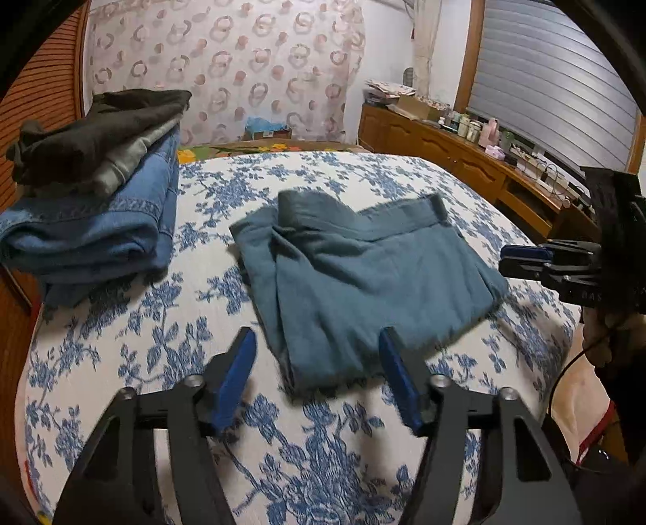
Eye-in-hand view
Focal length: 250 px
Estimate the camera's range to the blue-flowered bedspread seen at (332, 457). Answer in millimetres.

103

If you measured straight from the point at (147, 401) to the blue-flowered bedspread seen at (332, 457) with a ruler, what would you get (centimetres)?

9.3

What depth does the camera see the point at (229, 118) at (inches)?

62.8

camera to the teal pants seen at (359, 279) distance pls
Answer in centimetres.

15.5

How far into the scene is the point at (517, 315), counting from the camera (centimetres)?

19.0

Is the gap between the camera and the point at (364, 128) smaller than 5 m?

Yes.

